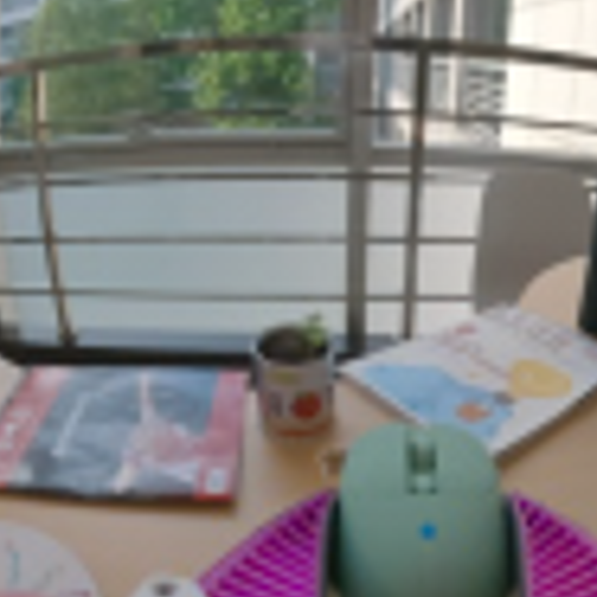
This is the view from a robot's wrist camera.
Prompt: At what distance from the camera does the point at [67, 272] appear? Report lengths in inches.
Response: 79.1 in.

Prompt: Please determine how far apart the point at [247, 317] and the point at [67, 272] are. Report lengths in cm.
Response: 71.9 cm.

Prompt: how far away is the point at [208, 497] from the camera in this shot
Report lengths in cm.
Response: 43.2 cm.

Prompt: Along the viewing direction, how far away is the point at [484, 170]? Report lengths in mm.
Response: 1761 mm.

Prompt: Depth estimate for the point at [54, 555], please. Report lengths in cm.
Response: 36.7 cm.

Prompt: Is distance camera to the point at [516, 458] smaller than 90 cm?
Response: Yep.

